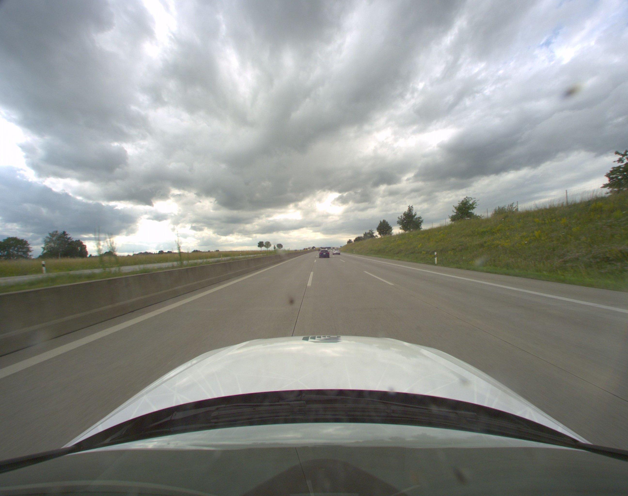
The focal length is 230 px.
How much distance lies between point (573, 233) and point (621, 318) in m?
15.9

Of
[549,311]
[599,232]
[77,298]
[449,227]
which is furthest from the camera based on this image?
[449,227]

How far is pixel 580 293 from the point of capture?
7236 millimetres

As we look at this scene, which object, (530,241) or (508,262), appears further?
(530,241)

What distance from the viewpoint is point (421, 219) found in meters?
68.6

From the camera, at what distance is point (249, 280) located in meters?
11.5

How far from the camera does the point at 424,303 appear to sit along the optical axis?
6297 mm

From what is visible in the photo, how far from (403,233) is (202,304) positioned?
57.9 metres

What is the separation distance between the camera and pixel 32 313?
158 inches

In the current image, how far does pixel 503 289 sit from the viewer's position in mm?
8052

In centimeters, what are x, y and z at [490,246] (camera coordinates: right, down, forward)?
(1553, 1, 2127)

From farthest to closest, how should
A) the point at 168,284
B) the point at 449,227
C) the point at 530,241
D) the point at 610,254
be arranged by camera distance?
the point at 449,227 > the point at 530,241 > the point at 610,254 > the point at 168,284

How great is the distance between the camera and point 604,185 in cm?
2107

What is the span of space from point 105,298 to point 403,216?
71.5 metres

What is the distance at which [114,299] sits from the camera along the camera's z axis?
564 centimetres

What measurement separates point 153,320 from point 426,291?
783 centimetres

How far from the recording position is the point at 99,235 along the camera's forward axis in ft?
22.1

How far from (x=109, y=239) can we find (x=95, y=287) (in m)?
3.39

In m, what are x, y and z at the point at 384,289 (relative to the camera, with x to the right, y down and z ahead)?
(2.40, 1.53, 8.58)

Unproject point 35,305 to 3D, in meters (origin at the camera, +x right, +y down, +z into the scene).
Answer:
(-4.92, 1.02, 4.08)

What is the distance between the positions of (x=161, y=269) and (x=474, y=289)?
11130 mm

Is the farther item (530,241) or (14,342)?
(530,241)

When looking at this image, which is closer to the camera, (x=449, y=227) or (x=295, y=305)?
(x=295, y=305)
